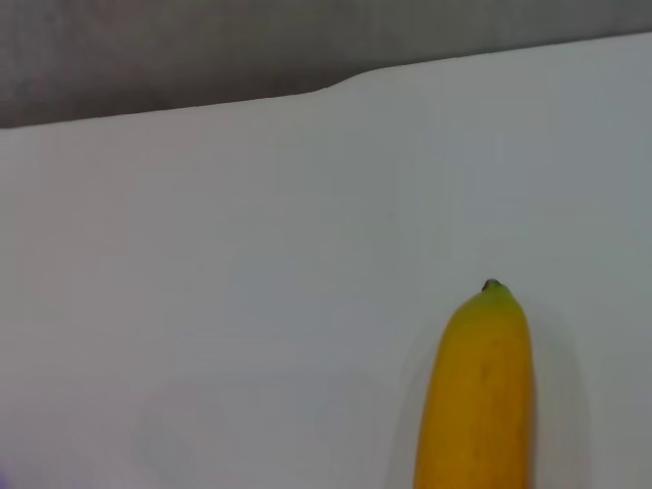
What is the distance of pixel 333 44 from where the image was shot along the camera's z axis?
0.461 m

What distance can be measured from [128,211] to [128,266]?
4.6 centimetres

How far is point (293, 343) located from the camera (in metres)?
0.334

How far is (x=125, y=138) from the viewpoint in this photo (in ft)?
1.509

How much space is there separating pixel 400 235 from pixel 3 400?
250 mm

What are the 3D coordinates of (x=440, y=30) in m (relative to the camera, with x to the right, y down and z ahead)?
(0.077, -0.154, 0.444)

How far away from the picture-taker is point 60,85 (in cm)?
51.1

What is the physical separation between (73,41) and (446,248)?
33.7 centimetres

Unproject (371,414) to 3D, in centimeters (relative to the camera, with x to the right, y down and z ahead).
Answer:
(1.9, 8.4, 30.8)

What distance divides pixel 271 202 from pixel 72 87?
23.3 centimetres

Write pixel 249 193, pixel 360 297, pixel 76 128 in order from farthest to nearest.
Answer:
pixel 76 128 → pixel 249 193 → pixel 360 297

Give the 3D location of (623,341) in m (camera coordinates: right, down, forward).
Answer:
(0.140, 0.046, 0.299)

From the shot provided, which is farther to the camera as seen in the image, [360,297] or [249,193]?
[249,193]

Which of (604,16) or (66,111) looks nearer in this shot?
(604,16)

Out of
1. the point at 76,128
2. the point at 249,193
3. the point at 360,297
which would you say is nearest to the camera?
the point at 360,297

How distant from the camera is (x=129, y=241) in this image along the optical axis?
0.398 meters

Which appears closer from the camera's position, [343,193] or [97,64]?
[343,193]

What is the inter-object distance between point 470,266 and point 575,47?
0.606ft

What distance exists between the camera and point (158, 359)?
0.350m

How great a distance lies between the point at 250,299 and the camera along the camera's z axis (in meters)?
0.355

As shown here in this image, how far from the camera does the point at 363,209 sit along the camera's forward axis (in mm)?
375

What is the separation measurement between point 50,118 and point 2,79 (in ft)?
0.151

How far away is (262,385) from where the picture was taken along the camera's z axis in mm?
329
